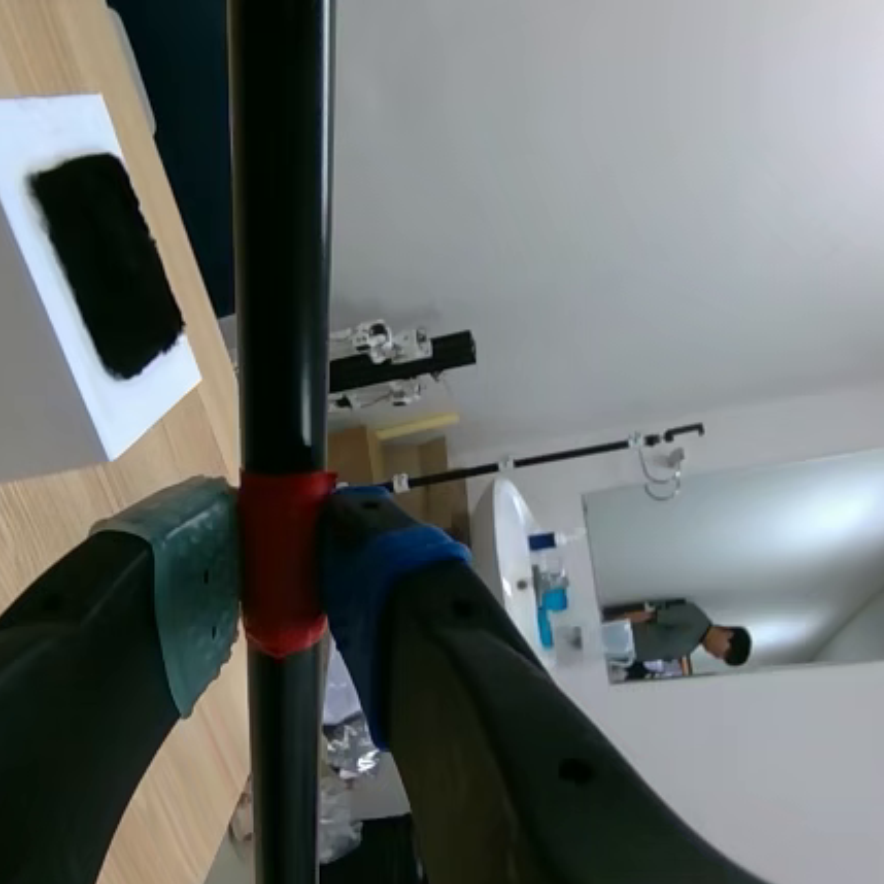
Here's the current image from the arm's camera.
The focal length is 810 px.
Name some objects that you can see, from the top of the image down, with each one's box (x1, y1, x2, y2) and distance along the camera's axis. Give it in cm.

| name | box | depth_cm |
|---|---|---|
| white plastic part | [389, 377, 422, 408] | 249.4 |
| white sink | [470, 478, 552, 661] | 252.2 |

